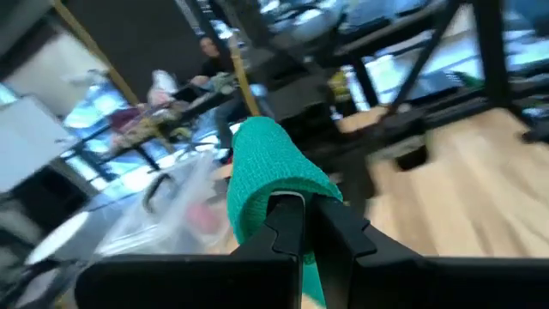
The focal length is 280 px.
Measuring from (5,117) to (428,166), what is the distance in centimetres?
516.4

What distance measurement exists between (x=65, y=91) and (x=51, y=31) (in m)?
0.810

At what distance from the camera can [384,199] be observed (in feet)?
1.583

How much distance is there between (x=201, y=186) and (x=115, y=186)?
180.98 inches

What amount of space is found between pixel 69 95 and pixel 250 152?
5031 mm

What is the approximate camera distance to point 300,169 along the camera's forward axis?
9.6cm

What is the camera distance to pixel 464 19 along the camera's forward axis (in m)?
0.458

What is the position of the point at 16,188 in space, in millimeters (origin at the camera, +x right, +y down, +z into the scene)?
(-3604, 428, 3799)

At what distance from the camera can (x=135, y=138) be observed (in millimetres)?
2396

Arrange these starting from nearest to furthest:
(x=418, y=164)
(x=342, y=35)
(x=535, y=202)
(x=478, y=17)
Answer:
(x=418, y=164) → (x=535, y=202) → (x=478, y=17) → (x=342, y=35)

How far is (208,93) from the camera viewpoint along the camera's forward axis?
220.0 centimetres

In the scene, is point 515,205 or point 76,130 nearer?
point 515,205

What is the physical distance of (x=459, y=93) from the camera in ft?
1.890

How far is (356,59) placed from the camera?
2.894ft

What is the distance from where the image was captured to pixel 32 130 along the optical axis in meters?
3.935

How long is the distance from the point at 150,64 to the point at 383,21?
332.7 cm

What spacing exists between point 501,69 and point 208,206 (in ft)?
1.985

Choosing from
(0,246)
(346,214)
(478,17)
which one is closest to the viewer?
(346,214)

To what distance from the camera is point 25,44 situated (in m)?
3.690

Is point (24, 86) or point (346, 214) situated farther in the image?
point (24, 86)

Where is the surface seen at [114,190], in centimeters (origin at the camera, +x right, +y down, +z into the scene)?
(-255.8, 51.4, 433.7)

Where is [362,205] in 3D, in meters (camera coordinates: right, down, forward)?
(0.068, 0.038, 0.220)
